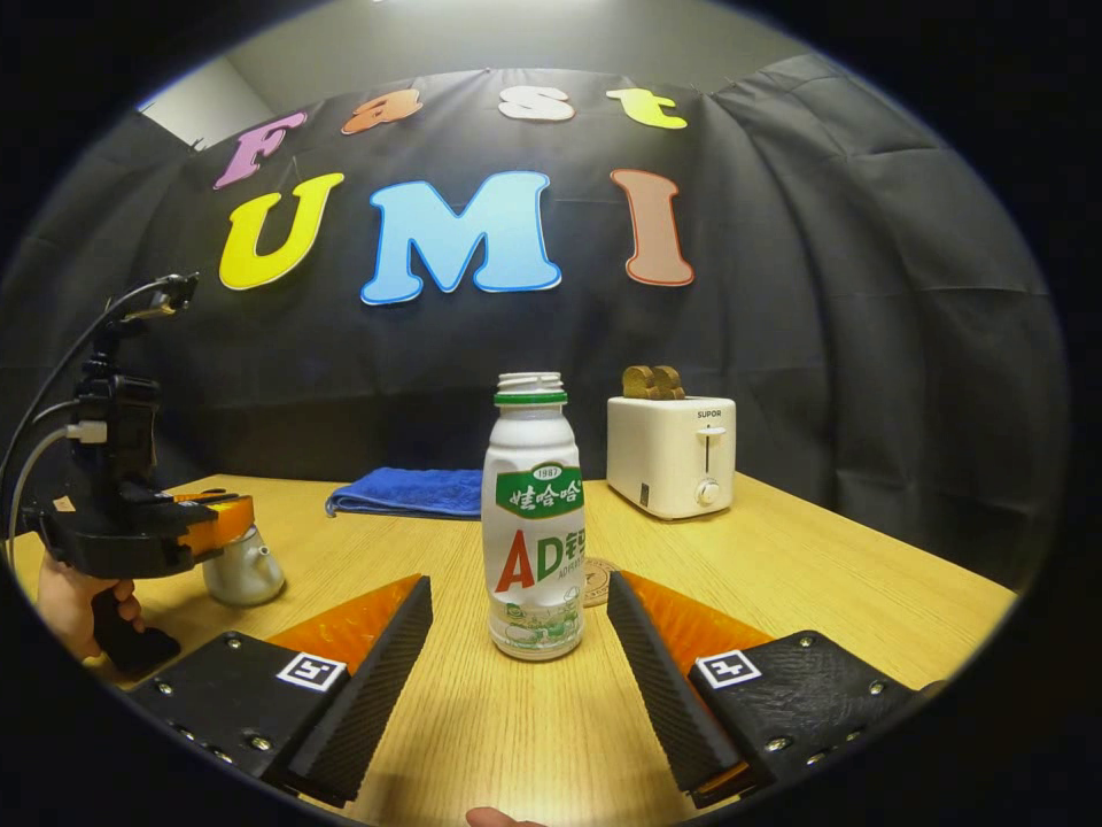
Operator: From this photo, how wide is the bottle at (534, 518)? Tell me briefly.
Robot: The bottle at (534, 518) is approximately 5.5 cm in width.
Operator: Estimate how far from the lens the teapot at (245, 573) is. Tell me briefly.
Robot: The distance between the lens and the teapot at (245, 573) is 21.9 cm.
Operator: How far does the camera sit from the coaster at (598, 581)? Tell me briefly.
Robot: The coaster at (598, 581) lies at roughly 29.8 cm from the camera.
